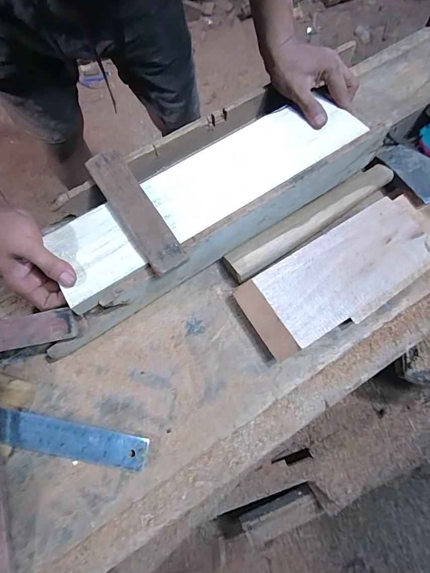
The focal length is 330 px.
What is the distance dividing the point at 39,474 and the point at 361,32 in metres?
1.92

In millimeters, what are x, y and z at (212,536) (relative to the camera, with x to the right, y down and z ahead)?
(-14, 793, 1129)

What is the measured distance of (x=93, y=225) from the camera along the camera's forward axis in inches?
15.77

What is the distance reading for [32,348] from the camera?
436 mm

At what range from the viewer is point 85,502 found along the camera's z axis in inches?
15.57

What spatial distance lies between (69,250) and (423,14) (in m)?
1.97

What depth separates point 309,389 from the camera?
0.47 meters

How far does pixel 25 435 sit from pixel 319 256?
41.9 cm

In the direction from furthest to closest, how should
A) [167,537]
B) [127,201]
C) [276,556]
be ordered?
[276,556] > [167,537] > [127,201]

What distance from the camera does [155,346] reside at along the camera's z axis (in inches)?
17.75

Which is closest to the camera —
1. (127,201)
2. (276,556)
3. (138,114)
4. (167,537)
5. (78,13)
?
(127,201)

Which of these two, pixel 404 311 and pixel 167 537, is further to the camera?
pixel 167 537

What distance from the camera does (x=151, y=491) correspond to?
41.3cm

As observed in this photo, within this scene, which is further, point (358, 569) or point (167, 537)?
point (358, 569)

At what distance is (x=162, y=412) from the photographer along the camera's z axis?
0.43 metres

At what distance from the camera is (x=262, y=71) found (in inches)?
52.28

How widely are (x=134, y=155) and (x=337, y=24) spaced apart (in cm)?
161.8

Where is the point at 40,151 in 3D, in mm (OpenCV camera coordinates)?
(-718, -559, 1283)

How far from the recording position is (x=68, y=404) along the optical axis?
0.42 meters

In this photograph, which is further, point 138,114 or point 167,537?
point 138,114

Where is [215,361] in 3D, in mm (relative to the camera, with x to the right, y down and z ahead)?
(-1, 98, 454)

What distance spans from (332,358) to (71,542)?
14.87 inches

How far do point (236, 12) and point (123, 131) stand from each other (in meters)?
0.78
